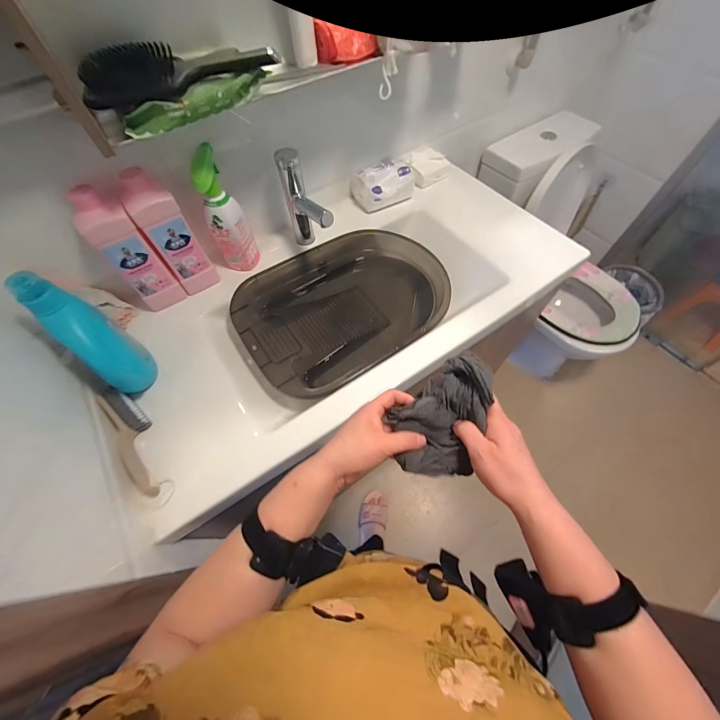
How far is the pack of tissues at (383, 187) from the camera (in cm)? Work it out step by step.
Edges: (352, 197), (415, 173)
Actual size ≈ 17.3 cm
Apparent size = sqrt((415 - 352)^2 + (197 - 173)^2) = 67 px
Focal length ≈ 310 px
Distance = focal length * actual size / apparent size = 310 * 17.3 / 67 = 80.0 cm
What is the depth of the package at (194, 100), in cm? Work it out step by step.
Edges: (123, 130), (266, 76)
Actual size ≈ 21.0 cm
Apparent size = sqrt((266 - 123)^2 + (130 - 76)^2) = 153 px
Distance = focal length * actual size / apparent size = 310 * 21.0 / 153 = 42.5 cm
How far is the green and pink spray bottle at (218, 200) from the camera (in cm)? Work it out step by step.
Edges: (196, 148), (251, 271)
Actual size ≈ 27.1 cm
Apparent size = sqrt((251 - 196)^2 + (271 - 148)^2) = 135 px
Distance = focal length * actual size / apparent size = 310 * 27.1 / 135 = 62.2 cm
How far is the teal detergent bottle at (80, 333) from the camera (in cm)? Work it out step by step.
Edges: (15, 273), (150, 387)
Actual size ≈ 27.7 cm
Apparent size = sqrt((150 - 15)^2 + (387 - 273)^2) = 177 px
Distance = focal length * actual size / apparent size = 310 * 27.7 / 177 = 48.5 cm
